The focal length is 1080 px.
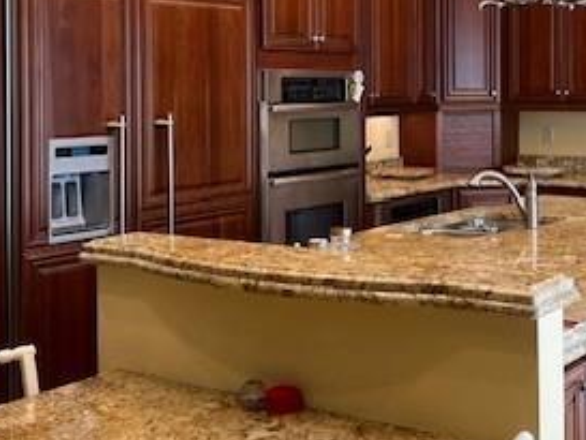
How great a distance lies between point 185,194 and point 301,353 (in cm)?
221

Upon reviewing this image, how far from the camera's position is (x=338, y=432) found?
7.14 ft

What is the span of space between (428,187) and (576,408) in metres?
3.72

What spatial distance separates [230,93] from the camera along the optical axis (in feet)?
15.3

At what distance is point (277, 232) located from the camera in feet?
16.2

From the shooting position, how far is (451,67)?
6.66 metres

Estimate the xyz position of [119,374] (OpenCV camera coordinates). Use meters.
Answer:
(-0.40, 0.36, 2.64)

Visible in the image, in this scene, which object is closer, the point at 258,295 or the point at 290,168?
the point at 258,295

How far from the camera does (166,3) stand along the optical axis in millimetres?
4299

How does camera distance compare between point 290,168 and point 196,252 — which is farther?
point 290,168

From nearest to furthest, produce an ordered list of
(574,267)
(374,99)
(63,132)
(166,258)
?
(166,258)
(574,267)
(63,132)
(374,99)

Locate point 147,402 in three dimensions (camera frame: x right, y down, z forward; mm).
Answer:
(-306, 385, 2410)

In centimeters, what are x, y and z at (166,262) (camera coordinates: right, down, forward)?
(-28, 9, 247)

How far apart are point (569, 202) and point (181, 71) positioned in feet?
6.01

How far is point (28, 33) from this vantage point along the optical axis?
12.5 feet

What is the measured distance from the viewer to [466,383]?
6.88 feet

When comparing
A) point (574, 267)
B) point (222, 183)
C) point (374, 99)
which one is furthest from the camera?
point (374, 99)

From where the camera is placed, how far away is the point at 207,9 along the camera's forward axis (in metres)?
4.50

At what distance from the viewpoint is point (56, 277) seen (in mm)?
3980

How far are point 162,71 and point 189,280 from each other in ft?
6.69

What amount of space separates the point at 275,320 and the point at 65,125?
6.08 feet

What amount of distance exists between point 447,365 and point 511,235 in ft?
5.91

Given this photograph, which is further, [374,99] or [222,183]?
[374,99]
